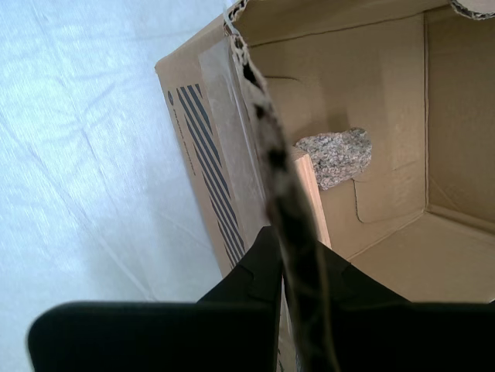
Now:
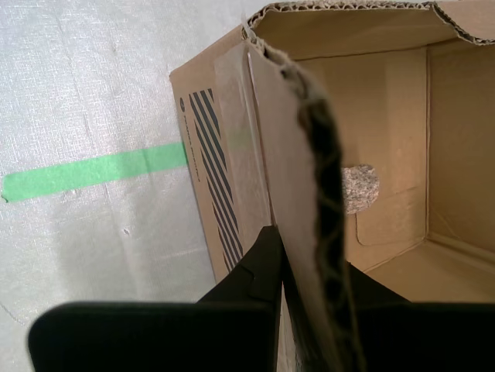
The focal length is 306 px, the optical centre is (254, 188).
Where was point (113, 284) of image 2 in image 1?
[91, 260]
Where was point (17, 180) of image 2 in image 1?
out of view
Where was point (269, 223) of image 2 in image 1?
moved
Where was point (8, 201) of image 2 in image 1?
out of view
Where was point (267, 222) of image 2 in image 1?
moved
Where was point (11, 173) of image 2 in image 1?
out of view
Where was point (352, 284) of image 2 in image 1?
on the gripper
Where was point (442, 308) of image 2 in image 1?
on the gripper
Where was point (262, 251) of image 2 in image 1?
on the gripper
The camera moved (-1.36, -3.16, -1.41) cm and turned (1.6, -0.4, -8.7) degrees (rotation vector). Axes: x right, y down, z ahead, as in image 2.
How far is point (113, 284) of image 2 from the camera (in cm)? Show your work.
Same point in image 1: (91, 260)
Lens distortion: small
Without the rotation = (91, 260) rotated by (-1.6, 0.4, 8.7) degrees = (83, 243)
Parallax in y = 243 − 284 = -41 px
Pixels from centre = 243 − 188 = 55 px
Depth = (focal length × move down − pixels from centre × move ahead) ÷ parallax = (306 × (-3.16) − 55 × (-1.41)) ÷ (-41) = (-966.96 − (-77.55)) ÷ (-41) = -889.41 ÷ (-41) = 21.7 cm
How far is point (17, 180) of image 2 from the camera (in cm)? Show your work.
Same point in image 1: out of view, so can't triangulate
Estimated depth ≈ 20.2 cm
